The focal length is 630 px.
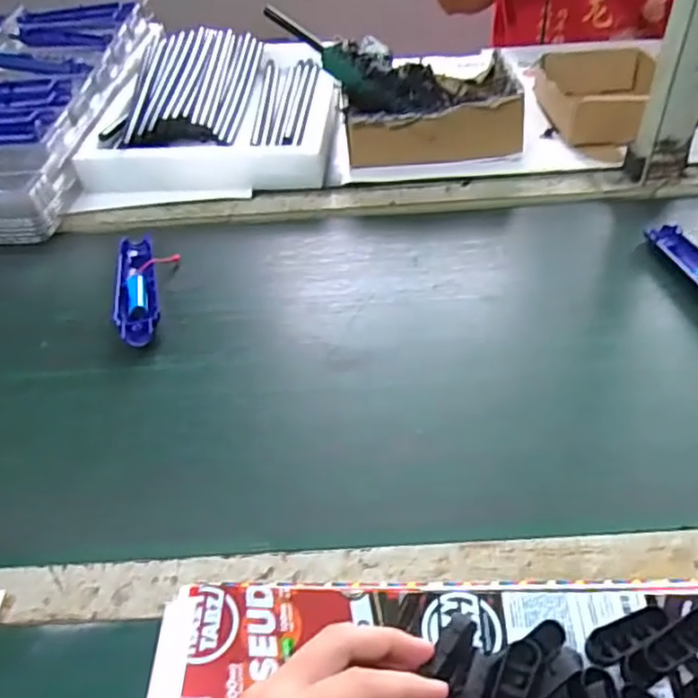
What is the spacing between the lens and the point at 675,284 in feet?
1.917

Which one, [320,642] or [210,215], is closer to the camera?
[320,642]

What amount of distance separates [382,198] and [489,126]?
14.9cm

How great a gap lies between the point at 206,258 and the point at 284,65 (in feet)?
1.501

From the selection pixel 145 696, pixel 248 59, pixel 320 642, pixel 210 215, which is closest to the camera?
pixel 320 642

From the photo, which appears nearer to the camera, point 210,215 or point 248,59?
point 210,215

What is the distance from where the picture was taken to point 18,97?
0.827 m

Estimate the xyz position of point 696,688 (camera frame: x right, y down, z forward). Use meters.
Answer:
(0.174, 0.170, 0.317)

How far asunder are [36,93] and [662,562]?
88.9 centimetres

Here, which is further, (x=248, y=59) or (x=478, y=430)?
(x=248, y=59)

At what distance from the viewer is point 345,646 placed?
30.2 cm

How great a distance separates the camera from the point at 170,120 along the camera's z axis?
2.528 feet

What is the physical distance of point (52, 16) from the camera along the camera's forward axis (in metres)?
1.034

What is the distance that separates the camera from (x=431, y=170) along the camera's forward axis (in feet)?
2.472

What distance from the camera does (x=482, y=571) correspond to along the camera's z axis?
0.385 meters

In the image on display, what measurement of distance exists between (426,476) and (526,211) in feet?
1.195

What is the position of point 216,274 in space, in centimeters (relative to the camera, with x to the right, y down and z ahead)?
(-13.4, -7.5, 64.0)

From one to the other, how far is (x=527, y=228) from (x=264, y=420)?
0.358 meters

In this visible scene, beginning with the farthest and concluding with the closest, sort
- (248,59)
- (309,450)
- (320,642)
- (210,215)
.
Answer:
(248,59)
(210,215)
(309,450)
(320,642)

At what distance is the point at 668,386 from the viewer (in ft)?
1.680

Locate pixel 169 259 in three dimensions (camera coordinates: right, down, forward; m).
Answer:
(-0.185, -0.092, 0.651)

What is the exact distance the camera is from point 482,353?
525 millimetres

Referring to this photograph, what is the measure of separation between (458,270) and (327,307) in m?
0.136
